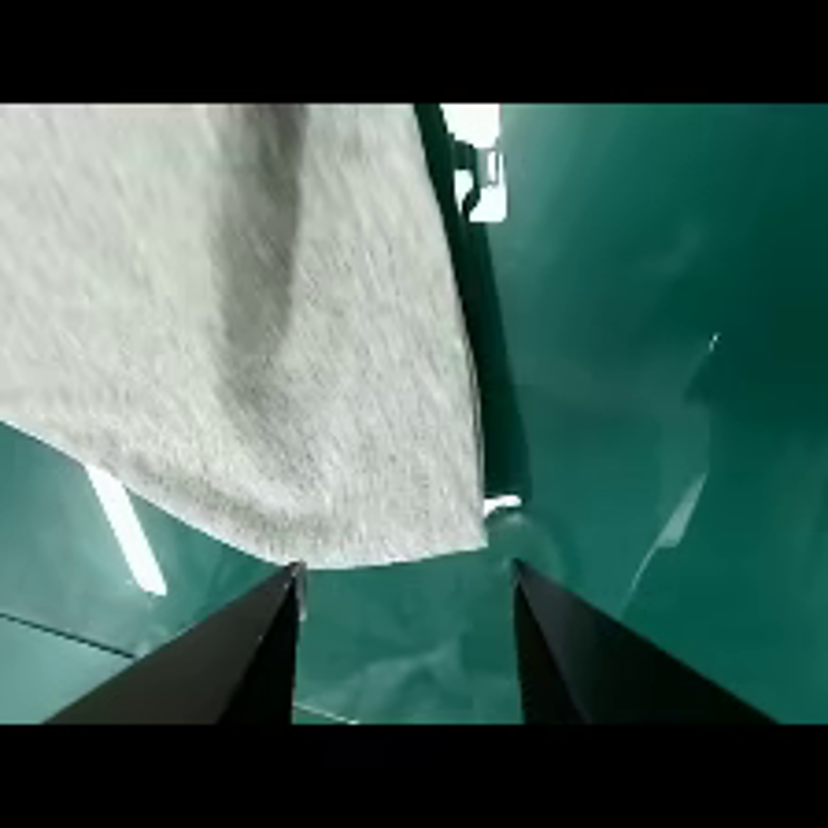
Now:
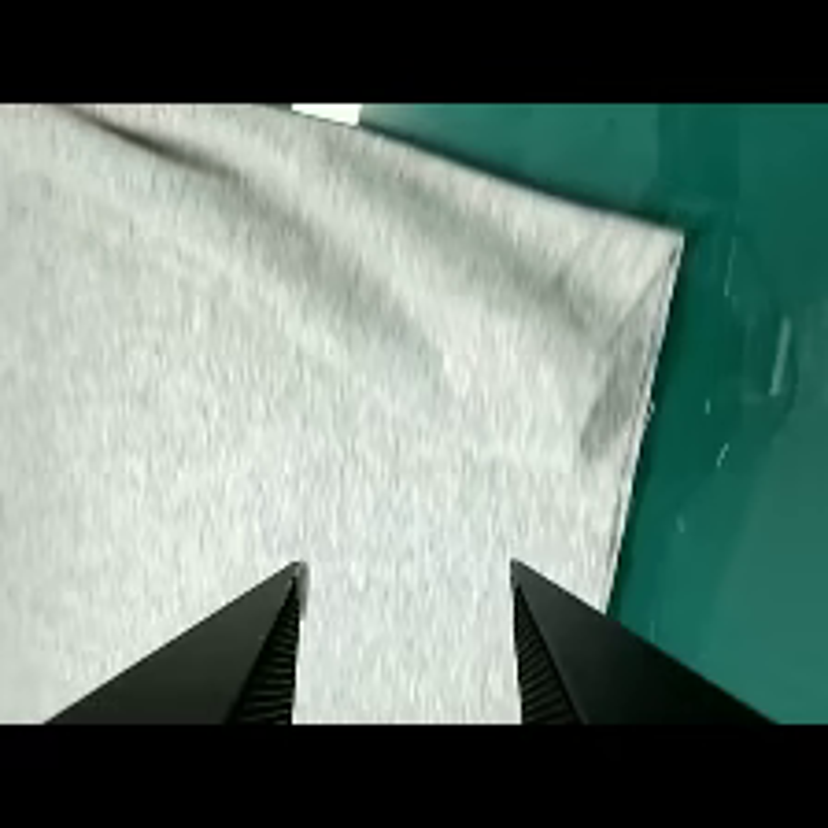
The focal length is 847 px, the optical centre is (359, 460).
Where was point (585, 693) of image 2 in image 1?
on the gripper
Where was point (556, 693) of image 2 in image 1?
on the gripper
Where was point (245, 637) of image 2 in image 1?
on the gripper
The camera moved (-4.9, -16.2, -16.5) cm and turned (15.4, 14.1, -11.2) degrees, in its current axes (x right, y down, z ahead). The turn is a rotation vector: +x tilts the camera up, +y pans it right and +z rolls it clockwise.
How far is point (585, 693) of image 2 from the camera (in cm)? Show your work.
Same point in image 1: it moves with the camera, so can't triangulate
Depth by eye ≈ 12.4 cm
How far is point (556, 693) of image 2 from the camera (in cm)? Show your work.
Same point in image 1: it moves with the camera, so can't triangulate
Depth by eye ≈ 13.6 cm
